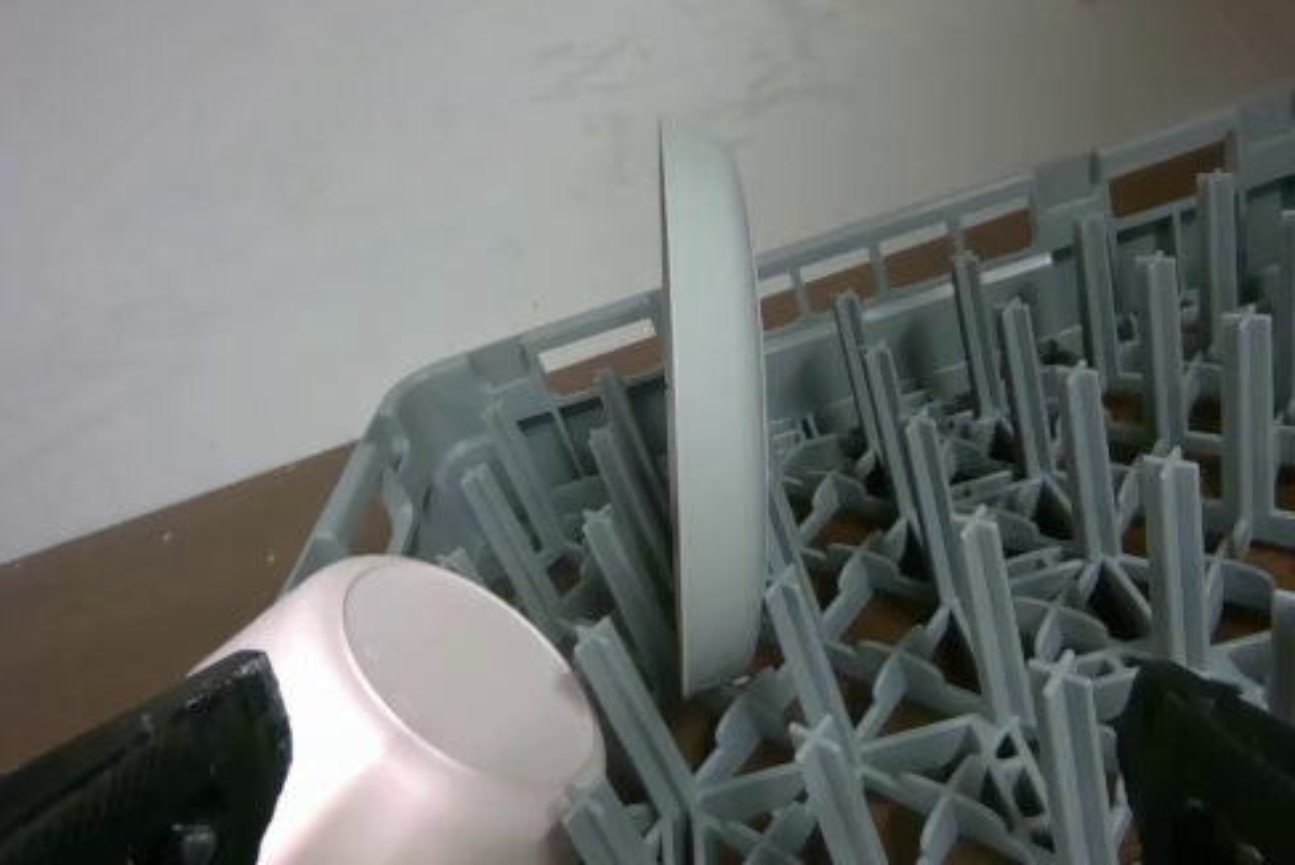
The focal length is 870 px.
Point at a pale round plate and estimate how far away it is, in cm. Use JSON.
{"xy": [713, 360], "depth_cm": 19.9}
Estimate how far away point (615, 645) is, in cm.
24.0
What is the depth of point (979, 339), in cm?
41.2
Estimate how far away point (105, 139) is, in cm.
53.9
